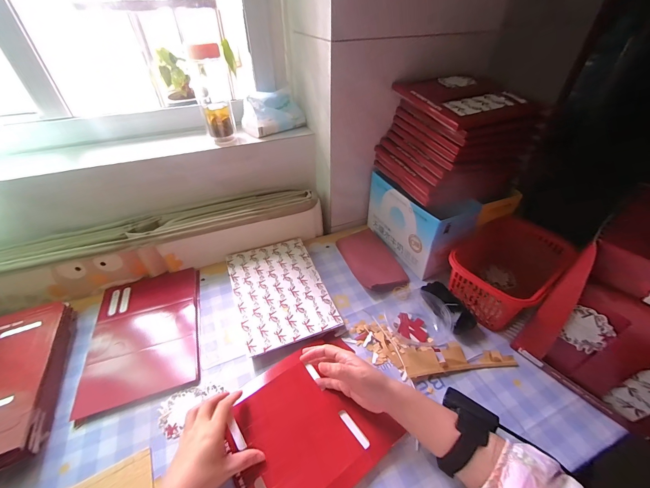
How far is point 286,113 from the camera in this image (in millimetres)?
664

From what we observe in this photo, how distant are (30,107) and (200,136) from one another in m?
0.38

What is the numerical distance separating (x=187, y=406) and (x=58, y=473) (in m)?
0.16

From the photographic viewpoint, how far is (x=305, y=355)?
16.54 inches

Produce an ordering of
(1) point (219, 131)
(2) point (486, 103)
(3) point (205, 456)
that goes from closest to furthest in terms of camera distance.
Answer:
(3) point (205, 456) → (2) point (486, 103) → (1) point (219, 131)

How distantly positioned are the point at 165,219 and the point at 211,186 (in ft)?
1.41

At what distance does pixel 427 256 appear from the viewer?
0.58m

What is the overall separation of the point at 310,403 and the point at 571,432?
0.37 m

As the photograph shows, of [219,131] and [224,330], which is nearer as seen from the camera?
[224,330]

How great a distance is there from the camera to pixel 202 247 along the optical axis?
2.105 ft

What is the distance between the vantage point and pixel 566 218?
3.839 feet

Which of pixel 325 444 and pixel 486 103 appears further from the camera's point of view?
pixel 486 103

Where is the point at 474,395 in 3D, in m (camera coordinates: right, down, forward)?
(0.232, 0.235, 0.447)

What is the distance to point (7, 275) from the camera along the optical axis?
0.53m

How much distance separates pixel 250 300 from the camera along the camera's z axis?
0.57 metres

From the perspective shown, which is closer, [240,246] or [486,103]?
[486,103]

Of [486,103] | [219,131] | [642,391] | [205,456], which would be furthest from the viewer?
[219,131]

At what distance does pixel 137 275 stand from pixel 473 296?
0.68 metres

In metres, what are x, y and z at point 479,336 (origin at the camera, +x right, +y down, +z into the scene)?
(0.279, 0.166, 0.522)

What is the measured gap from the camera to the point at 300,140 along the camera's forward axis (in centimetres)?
105.7

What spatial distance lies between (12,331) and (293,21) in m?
0.79

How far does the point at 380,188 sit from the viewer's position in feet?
2.17

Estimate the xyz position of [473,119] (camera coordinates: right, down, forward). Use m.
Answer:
(0.246, -0.205, 0.478)
